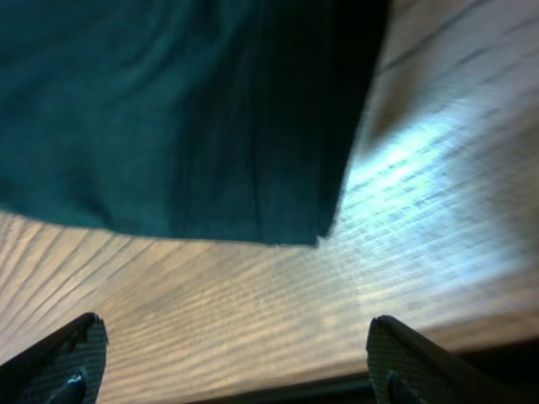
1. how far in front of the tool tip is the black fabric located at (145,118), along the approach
About 2.1 inches
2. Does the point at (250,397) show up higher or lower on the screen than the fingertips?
Lower
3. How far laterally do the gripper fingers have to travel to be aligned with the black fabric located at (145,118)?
1.2 inches to the left
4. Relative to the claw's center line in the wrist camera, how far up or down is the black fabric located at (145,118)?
1.8 inches up
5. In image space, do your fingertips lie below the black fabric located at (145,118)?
Yes
